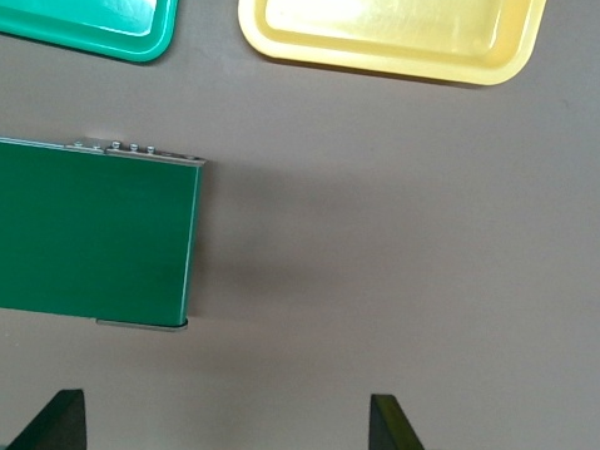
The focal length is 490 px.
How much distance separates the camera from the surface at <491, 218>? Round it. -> Approximately 52 centimetres
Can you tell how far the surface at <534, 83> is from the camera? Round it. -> Approximately 48 centimetres
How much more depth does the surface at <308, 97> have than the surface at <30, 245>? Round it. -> Approximately 6 centimetres
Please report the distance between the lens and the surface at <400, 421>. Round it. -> Approximately 13 centimetres
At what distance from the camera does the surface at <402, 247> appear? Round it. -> Approximately 52 centimetres
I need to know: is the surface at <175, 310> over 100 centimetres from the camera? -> No
